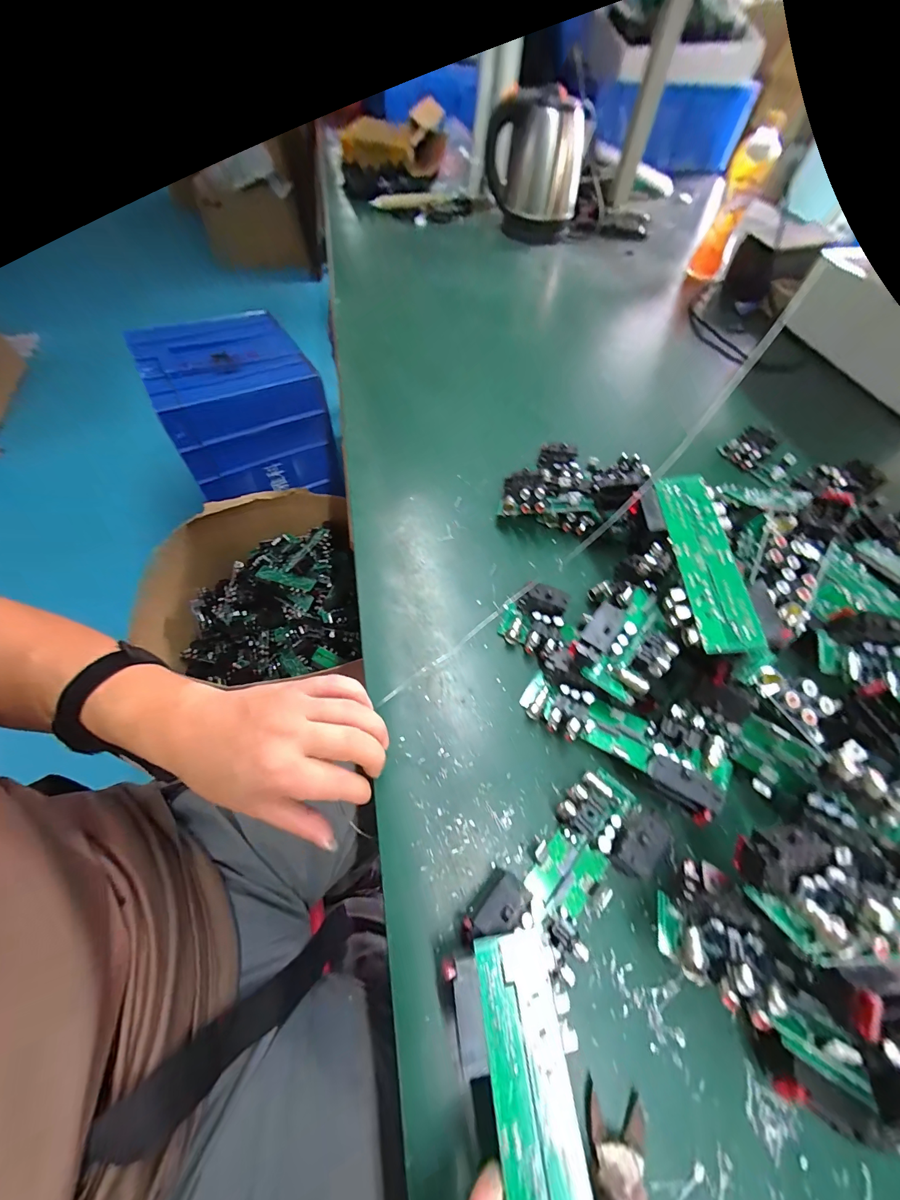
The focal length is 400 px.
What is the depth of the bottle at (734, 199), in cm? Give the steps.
Edge pixels: (780, 111), (691, 278)
Actual size: about 35.4 cm
Size in pixels = sqrt((780 - 691)^2 + (278 - 111)^2) = 189 px
Depth = focal length * actual size / size in pixels = 400 * 35.4 / 189 = 74.9 cm
